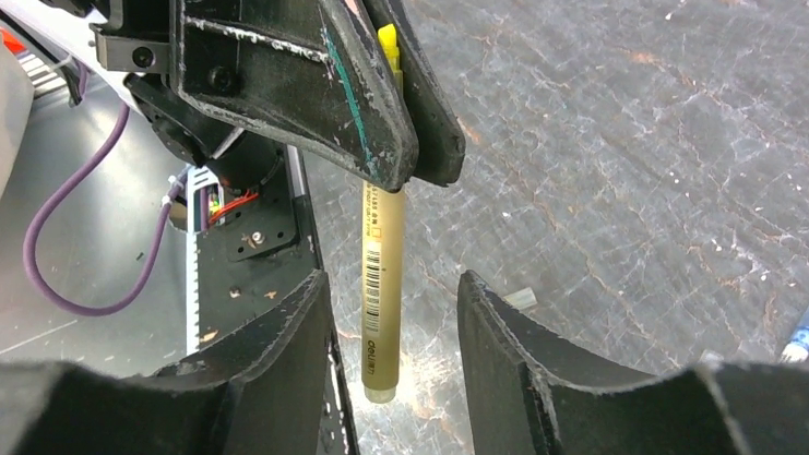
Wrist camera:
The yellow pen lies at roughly 119 mm from the camera.
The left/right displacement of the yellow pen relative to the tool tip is 2 mm left.
